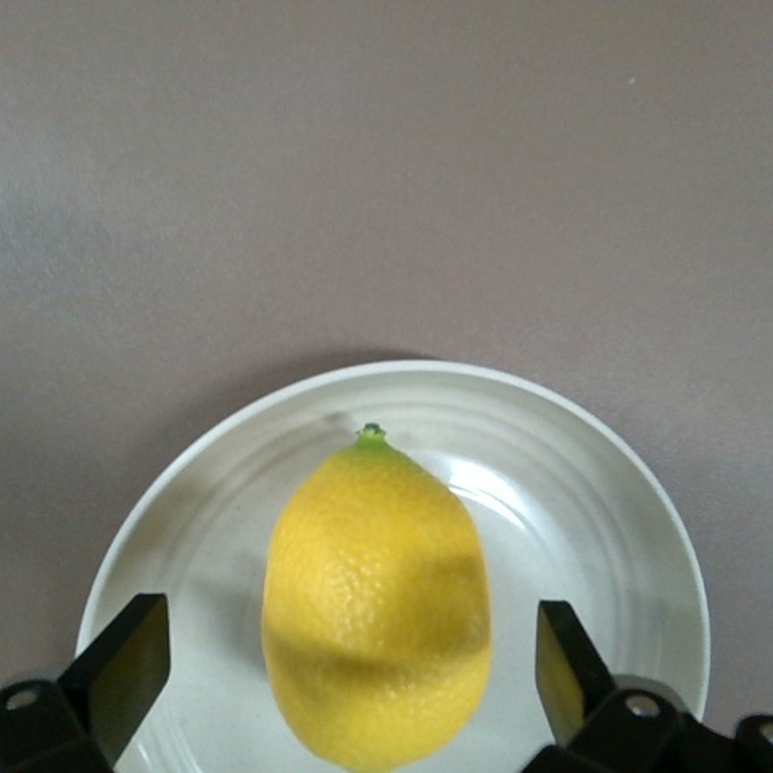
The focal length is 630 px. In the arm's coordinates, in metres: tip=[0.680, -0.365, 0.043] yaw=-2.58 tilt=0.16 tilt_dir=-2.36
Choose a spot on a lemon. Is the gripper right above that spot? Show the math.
Lemon: at (376, 588)
Spot straight below the gripper: (354, 629)
Error right in the image ≈ 0.004 m
Error up in the image ≈ 0.016 m
Image right, in the arm's axes = (cos(yaw), sin(yaw)) = (cos(-2.58), sin(-2.58)) = (-0.846, -0.533)
Image up, in the arm's axes = (-sin(yaw), cos(yaw)) = (0.533, -0.846)
Move = error right × image right + error up × image up = 0.004 × (-0.846, -0.533) + 0.016 × (0.533, -0.846) = (0.005, -0.016) m
Target = tip + move = (0.680, -0.365) + (0.005, -0.016) = (0.685, -0.381) m
Distance to move = √(0.005² + (-0.016)²) = 0.017 m
Lined up (within 0.02 m)? 0.017 < 0.02, so yes
